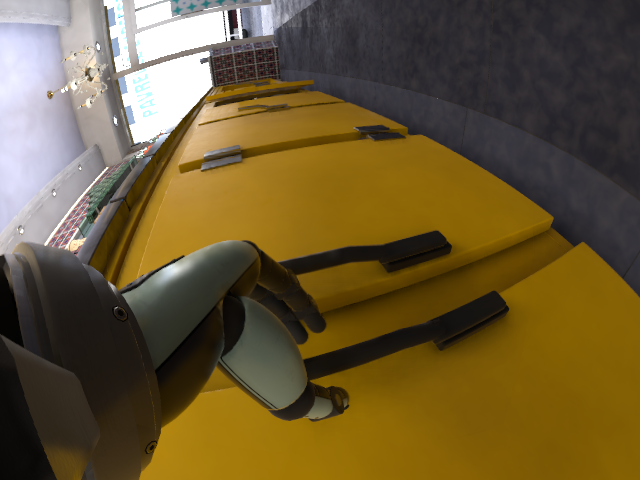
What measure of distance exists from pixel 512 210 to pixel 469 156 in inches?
16.67

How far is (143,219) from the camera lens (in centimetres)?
46.9

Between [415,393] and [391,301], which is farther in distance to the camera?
[391,301]

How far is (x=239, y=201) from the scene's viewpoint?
1.408ft

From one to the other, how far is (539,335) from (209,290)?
0.294m

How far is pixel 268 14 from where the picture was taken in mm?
3076

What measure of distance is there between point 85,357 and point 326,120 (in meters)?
0.893

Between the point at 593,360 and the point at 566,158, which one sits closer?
the point at 593,360

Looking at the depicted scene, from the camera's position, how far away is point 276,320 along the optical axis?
94mm

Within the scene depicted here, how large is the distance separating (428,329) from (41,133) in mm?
3758

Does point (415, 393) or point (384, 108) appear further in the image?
point (384, 108)

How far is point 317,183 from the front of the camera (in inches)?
18.16

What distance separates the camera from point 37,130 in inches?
64.15

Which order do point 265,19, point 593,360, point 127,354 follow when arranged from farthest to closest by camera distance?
point 265,19 > point 593,360 > point 127,354

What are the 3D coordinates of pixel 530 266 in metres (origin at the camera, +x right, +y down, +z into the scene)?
(0.308, 0.039, 0.313)

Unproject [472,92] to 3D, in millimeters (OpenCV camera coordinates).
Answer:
(439, -425, 616)

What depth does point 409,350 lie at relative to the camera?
0.213 m

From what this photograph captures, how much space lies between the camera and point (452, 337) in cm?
20.3

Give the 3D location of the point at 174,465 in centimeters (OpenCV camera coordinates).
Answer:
(-11.0, 17.1, 13.4)

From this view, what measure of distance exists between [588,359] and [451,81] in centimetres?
81.6

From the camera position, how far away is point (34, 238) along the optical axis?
1.450 meters

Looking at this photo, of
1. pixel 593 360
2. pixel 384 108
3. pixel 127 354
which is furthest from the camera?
pixel 384 108

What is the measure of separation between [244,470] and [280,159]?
0.543 m
